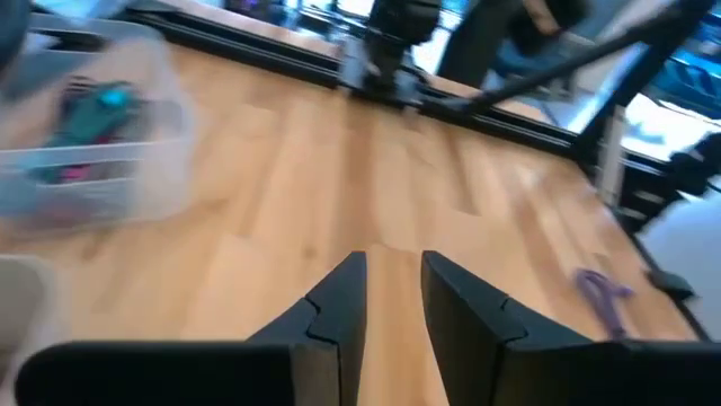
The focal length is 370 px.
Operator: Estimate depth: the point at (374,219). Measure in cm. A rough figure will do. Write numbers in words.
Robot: Thirty-eight centimetres
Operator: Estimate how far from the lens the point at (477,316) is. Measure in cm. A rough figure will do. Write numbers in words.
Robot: Seven centimetres
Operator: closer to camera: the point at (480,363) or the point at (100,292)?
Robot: The point at (480,363)
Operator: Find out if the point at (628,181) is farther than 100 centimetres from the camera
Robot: No
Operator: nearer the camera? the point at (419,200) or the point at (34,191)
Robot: The point at (34,191)
